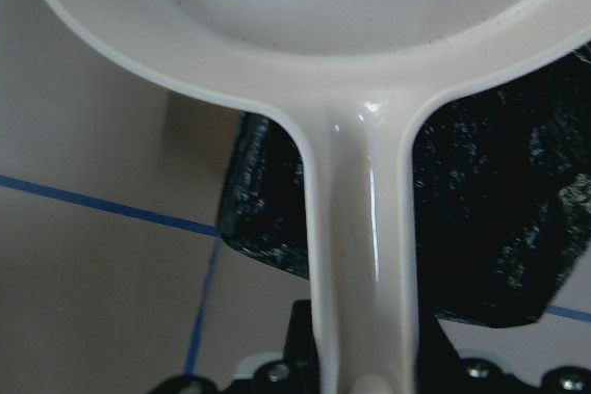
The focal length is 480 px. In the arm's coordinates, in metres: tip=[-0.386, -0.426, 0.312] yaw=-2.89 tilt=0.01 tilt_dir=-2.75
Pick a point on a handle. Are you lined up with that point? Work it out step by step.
Handle: pixel (361, 252)
Going straight down, the gripper lands at: (361, 334)
Offset right in the image ≈ -0.002 m
Offset up in the image ≈ 0.033 m
Image right, in the arm's axes = (cos(yaw), sin(yaw)) = (cos(-2.89), sin(-2.89)) = (-0.969, -0.249)
Image up, in the arm's axes = (-sin(yaw), cos(yaw)) = (0.249, -0.969)
Move = offset right · image right + offset up · image up = -0.002 · (-0.969, -0.249) + 0.033 · (0.249, -0.969) = (0.010, -0.031) m
New position = tip + move = (-0.386, -0.426) + (0.010, -0.031) = (-0.376, -0.457) m
Length of the move = √(0.010² + (-0.031)²) = 0.033 m
Lined up (within 0.02 m)? 0.033 ≥ 0.02, so no
